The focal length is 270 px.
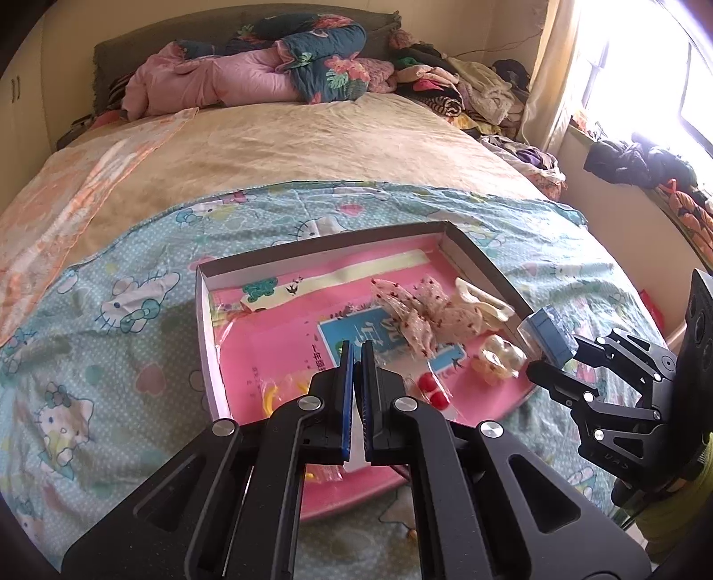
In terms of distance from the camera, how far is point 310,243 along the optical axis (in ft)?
0.898

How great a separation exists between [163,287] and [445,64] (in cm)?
191.9

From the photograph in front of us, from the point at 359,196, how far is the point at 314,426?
36.7cm

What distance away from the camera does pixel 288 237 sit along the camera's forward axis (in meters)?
0.320

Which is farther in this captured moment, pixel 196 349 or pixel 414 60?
pixel 414 60

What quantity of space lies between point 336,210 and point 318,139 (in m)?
0.305

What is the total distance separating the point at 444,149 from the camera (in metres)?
0.684

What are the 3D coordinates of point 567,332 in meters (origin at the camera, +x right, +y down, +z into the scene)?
(0.143, 0.033, 0.143)

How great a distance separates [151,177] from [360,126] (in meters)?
0.572

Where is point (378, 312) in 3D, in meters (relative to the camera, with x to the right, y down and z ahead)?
(0.022, 0.027, 0.262)

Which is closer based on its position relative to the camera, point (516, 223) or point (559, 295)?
point (559, 295)

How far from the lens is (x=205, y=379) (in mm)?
165

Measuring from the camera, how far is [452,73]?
4.202ft

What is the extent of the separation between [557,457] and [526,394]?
8.4 cm

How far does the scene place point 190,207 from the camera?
0.327 meters

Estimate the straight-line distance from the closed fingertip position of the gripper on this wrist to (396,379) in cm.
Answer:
4.0

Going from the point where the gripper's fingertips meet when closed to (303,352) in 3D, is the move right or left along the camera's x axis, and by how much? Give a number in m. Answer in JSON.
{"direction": "left", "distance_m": 0.044}

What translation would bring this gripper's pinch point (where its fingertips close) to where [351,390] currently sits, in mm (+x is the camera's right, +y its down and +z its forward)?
(-1, 1, -42)

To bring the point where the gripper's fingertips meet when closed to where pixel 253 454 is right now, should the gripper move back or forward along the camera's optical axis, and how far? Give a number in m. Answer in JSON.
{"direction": "back", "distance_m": 0.068}

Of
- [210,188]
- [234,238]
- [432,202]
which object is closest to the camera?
[234,238]

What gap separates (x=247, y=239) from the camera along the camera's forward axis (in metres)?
0.310

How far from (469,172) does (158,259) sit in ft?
2.138

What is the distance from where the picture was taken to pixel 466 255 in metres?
0.322

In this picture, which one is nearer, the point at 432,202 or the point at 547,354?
the point at 547,354

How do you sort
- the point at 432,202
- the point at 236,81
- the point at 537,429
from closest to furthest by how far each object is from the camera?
the point at 537,429, the point at 432,202, the point at 236,81

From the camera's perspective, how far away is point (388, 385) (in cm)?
9.0

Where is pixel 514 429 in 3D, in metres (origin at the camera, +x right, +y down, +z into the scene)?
(0.142, 0.130, 0.191)
